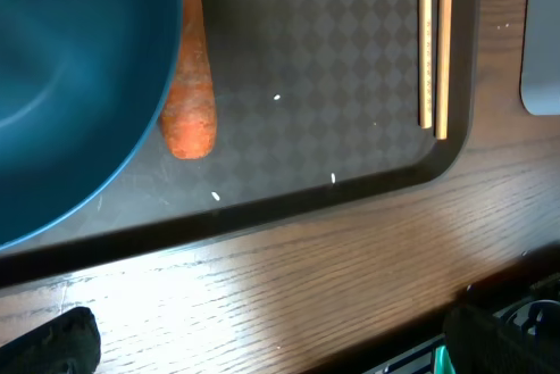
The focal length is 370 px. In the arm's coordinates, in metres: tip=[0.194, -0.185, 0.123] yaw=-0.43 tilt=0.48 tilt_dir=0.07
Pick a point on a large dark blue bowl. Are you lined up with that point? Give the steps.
Large dark blue bowl: pixel (38, 65)
Where the gripper would land: (172, 206)
Error right in the picture ≈ -0.058 m
Error up in the picture ≈ 0.074 m
Picture right, in the arm's axes = (cos(yaw), sin(yaw)) = (cos(-0.43), sin(-0.43)) = (0.909, -0.417)
Picture up, in the arm's axes = (-sin(yaw), cos(yaw)) = (0.417, 0.909)
Move = error right × picture right + error up × picture up = -0.058 × (0.909, -0.417) + 0.074 × (0.417, 0.909) = (-0.022, 0.091) m
New position = tip + move = (0.194, -0.185) + (-0.022, 0.091) = (0.172, -0.094) m
Length of the move = √((-0.022)² + 0.091²) = 0.094 m
Lined up (within 0.02 m)? 0.094 ≥ 0.02, so no
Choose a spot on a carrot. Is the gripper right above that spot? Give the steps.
Carrot: pixel (190, 109)
Where the gripper would land: (172, 206)
Error right in the picture ≈ 0.006 m
Error up in the picture ≈ 0.053 m
Picture right, in the arm's axes = (cos(yaw), sin(yaw)) = (cos(-0.43), sin(-0.43)) = (0.909, -0.417)
Picture up, in the arm's axes = (-sin(yaw), cos(yaw)) = (0.417, 0.909)
Move = error right × picture right + error up × picture up = 0.006 × (0.909, -0.417) + 0.053 × (0.417, 0.909) = (0.028, 0.046) m
New position = tip + move = (0.194, -0.185) + (0.028, 0.046) = (0.222, -0.139) m
Length of the move = √(0.028² + 0.046²) = 0.054 m
Lined up (within 0.02 m)? 0.054 ≥ 0.02, so no
